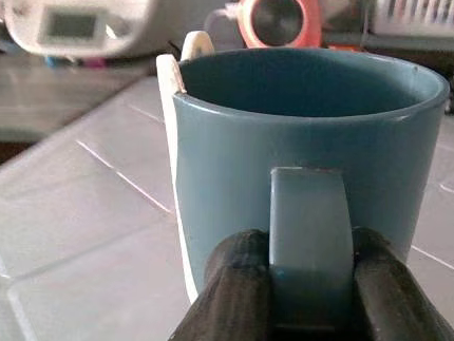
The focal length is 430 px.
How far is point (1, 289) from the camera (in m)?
0.213
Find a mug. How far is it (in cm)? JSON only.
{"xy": [303, 146], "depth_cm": 8.8}
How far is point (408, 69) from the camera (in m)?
0.145
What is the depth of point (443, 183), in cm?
36.8
